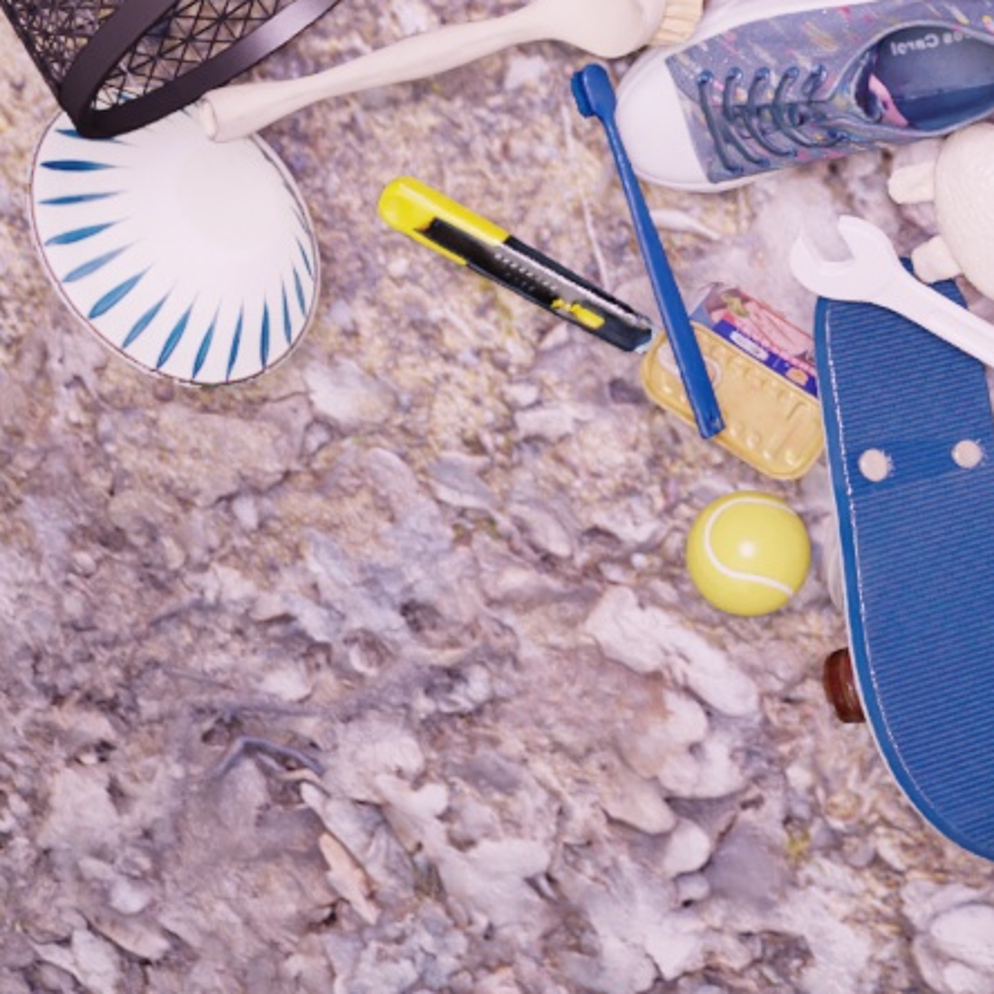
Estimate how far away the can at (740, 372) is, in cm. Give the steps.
Edge pixels: (654, 341), (822, 455)
Physical size across the view ≈ 10.3 cm
Size in pixels = √((822 − 654)² + (455 − 341)²) = 203 px
Focal length ≈ 2050 px
Depth = focal length × physical size / size in pixels = 2050 × 10.3 / 203 = 104.0 cm
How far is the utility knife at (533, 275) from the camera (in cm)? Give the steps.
Edge pixels: (382, 192), (654, 339)
Physical size across the view ≈ 16.3 cm
Size in pixels = √((654 − 382)² + (339 − 192)²) = 309 px
Depth = focal length × physical size / size in pixels = 2050 × 16.3 / 309 = 108.1 cm
